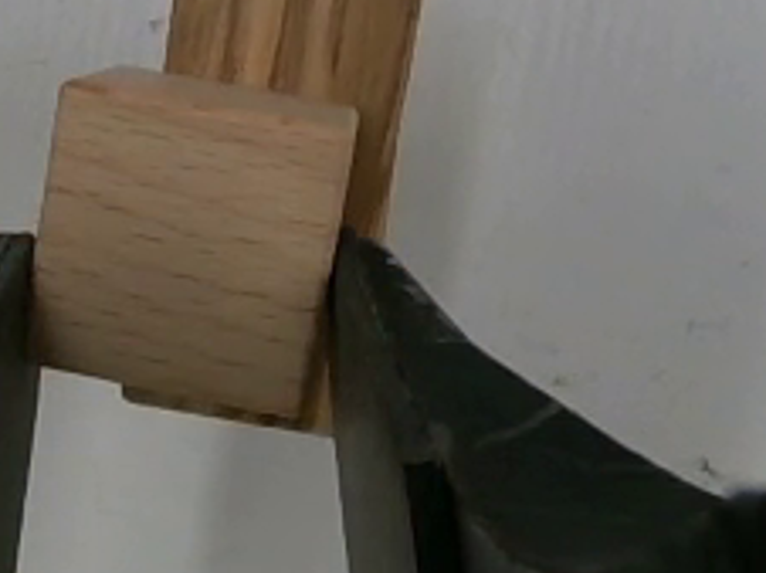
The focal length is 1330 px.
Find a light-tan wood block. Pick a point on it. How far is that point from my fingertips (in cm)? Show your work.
Where the fingertips would meet: at (178, 265), depth ≈ 14.9 cm
Light-tan wood block: at (194, 188), depth ≈ 13.1 cm
Forward = object depth - fingertip depth = 13.1 - 14.9 = -1.8 cm
Right of the fingertips ≈ 0.2 cm
Down from the fingertips ≈ -1.0 cm
Total distance = sqrt(forward^2 + right^2 + down^2) = sqrt((-1.8)^2 + 0.2^2 + (-1.0)^2) = 2.1 cm
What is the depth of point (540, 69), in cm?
25.8
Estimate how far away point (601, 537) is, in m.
0.069
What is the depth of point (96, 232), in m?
0.133
